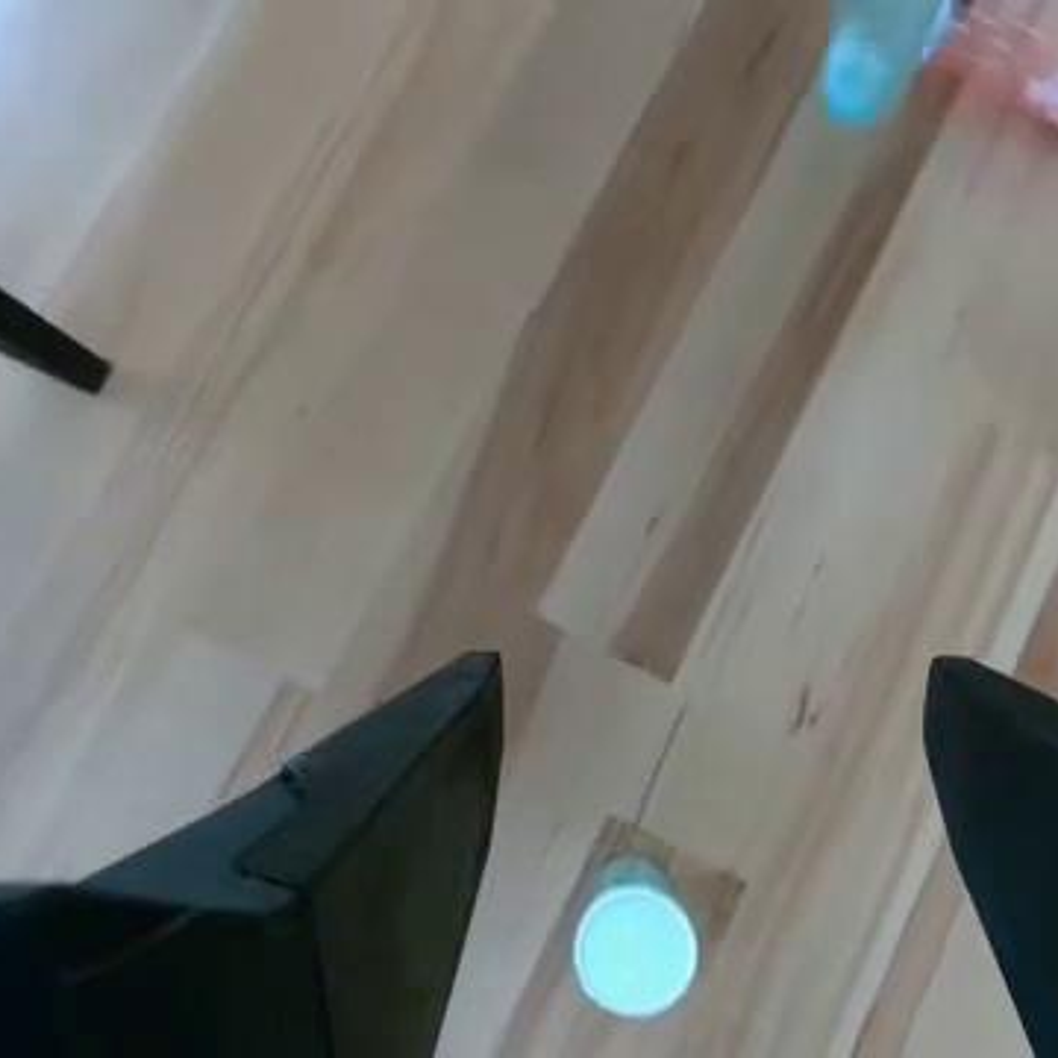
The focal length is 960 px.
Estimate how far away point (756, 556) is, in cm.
28.0
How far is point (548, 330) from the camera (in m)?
0.289
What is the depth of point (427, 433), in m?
0.283
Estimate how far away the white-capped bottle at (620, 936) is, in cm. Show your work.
Real span ≈ 2.7 cm
Endpoints: (574, 936), (697, 936)
Span in the image = 697 - 574 = 123 px
Depth = focal length × real span / span in the image = 960 × 2.7 / 123 = 21.1 cm
